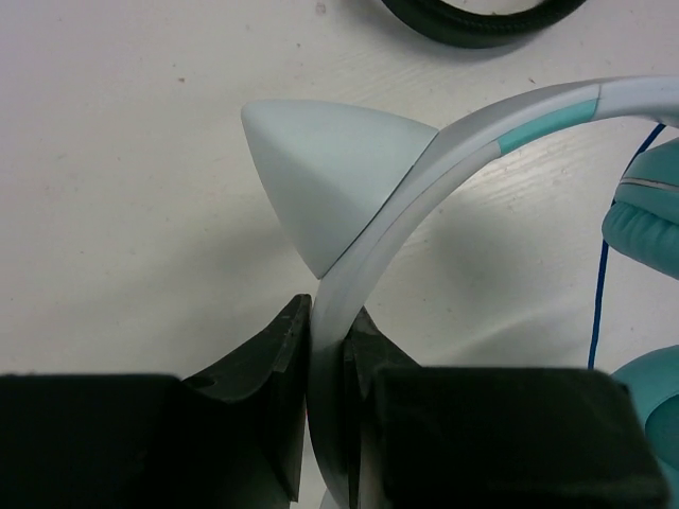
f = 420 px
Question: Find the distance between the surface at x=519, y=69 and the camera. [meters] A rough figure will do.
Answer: approximately 0.26 m

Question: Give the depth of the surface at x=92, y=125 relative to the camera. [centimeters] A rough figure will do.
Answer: approximately 26 cm

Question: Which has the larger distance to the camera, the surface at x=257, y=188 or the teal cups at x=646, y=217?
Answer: the surface at x=257, y=188

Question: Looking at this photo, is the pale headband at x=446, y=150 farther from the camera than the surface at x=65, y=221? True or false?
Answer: false

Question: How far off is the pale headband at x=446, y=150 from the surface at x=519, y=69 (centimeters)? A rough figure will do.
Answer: approximately 20 cm

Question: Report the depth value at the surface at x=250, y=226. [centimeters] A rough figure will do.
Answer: approximately 26 cm

